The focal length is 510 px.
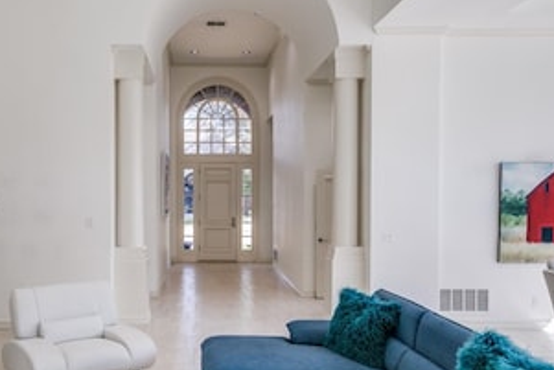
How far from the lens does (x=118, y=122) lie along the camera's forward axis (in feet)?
18.8

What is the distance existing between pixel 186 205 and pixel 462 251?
6577 mm

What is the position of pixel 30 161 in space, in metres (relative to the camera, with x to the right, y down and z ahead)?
(-2.73, -0.26, 5.28)

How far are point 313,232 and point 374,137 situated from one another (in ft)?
7.28

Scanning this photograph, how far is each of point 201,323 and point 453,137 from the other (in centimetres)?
368

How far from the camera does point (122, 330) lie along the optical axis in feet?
13.2

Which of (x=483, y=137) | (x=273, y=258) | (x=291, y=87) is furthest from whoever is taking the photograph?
(x=273, y=258)

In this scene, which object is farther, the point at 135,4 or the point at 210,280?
the point at 210,280

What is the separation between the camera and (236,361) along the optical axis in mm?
3316

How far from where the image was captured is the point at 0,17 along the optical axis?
5.23 m

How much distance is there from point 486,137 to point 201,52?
608 cm

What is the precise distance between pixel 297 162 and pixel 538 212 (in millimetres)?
3351

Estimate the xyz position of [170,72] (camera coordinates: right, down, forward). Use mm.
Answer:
(-2404, -2460, 11062)

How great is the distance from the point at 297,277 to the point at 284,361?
4707 mm

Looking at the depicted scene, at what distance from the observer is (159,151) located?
8.13m

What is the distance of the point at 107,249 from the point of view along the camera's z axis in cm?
539

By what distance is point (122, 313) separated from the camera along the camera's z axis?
5572 mm

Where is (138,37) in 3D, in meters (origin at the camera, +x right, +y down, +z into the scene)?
(-1.55, -1.62, 5.51)

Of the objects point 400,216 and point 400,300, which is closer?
point 400,300

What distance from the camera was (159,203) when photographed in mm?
8150

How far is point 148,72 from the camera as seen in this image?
635cm

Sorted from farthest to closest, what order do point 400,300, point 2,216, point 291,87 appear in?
point 291,87
point 2,216
point 400,300
